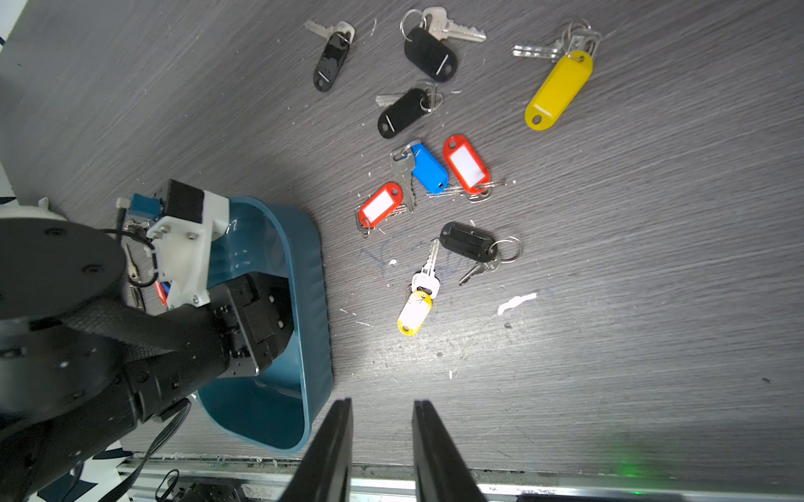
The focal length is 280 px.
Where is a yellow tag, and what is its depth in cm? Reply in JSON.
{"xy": [568, 77], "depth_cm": 19.1}
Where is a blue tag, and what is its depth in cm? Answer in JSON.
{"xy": [428, 171], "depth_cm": 24.0}
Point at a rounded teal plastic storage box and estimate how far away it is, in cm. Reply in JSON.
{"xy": [266, 406], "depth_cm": 34.6}
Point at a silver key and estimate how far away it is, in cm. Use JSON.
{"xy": [442, 26], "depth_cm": 22.1}
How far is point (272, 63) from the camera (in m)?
0.289
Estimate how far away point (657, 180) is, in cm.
18.8
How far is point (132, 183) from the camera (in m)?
0.425
